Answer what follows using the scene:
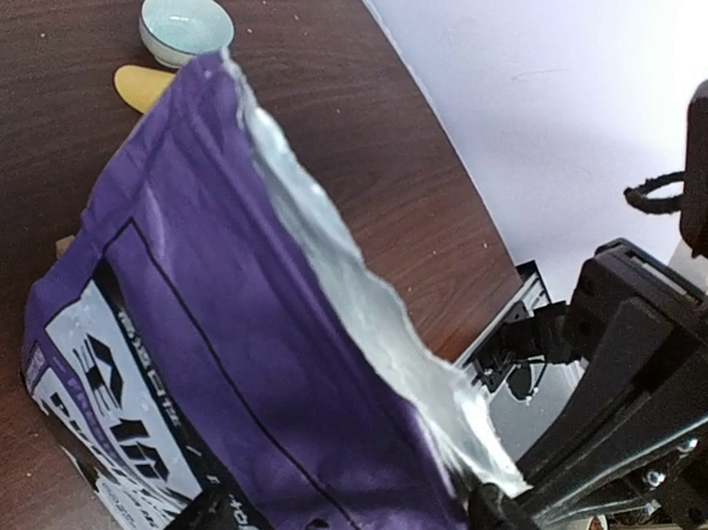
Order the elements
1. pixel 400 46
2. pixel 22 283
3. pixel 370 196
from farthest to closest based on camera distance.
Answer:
pixel 400 46
pixel 370 196
pixel 22 283

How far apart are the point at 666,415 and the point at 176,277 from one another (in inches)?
5.09

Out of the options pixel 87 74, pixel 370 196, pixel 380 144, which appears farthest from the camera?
pixel 380 144

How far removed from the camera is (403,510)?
0.089 meters

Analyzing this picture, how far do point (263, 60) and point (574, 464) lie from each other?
22.53 inches

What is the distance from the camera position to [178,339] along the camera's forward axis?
9.7 cm

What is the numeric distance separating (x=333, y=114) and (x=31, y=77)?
390 millimetres

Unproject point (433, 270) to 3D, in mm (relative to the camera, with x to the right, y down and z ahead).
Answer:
(112, 8, 604)

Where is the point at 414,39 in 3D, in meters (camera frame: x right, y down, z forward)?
(0.122, -0.457, 0.788)

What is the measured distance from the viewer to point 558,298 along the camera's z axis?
80.1 cm

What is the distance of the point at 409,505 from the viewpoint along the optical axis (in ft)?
0.291

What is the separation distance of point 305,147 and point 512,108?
1.399ft

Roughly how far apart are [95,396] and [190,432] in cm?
4.9

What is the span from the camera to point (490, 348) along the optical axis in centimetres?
62.8

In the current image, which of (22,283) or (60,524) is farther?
(22,283)

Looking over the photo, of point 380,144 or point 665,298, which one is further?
point 380,144

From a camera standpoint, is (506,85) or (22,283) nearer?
(22,283)

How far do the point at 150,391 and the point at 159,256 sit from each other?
0.137 ft

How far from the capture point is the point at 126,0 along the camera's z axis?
1.371 ft

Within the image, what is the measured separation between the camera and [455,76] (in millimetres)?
767

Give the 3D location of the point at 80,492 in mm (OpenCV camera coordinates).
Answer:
(-214, 175, 256)

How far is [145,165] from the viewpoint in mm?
91

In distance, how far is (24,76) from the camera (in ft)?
1.043
